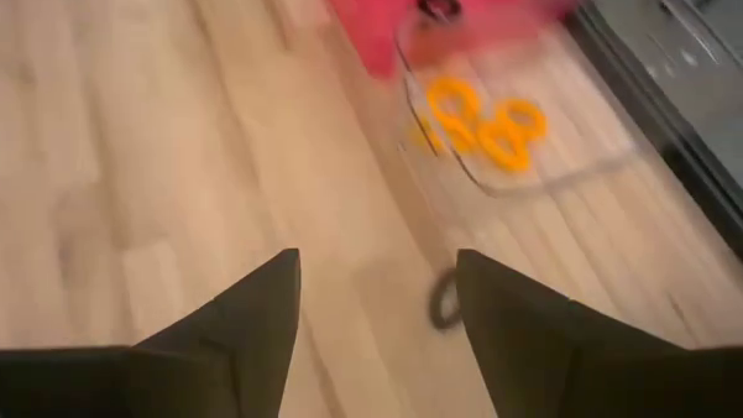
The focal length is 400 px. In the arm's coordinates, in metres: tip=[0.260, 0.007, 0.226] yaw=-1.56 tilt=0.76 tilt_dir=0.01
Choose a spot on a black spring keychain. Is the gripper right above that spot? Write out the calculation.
Black spring keychain: at (445, 306)
Going straight down, the gripper lands at: (355, 333)
Offset right in the image: about 0.077 m
Offset up in the image: about 0.022 m
Image right, in the arm's axes = (cos(yaw), sin(yaw)) = (cos(-1.56), sin(-1.56)) = (0.011, -1.000)
Image up, in the arm's axes = (-sin(yaw), cos(yaw)) = (1.000, 0.011)
Move = offset right * image right + offset up * image up = 0.077 * (0.011, -1.000) + 0.022 * (1.000, 0.011) = (0.023, -0.077) m
New position = tip + move = (0.260, 0.007) + (0.023, -0.077) = (0.283, -0.070) m
Length of the move = sqrt(0.023^2 + (-0.077)^2) = 0.080 m
Lined up (within 0.02 m)? 0.080 >= 0.02, so no
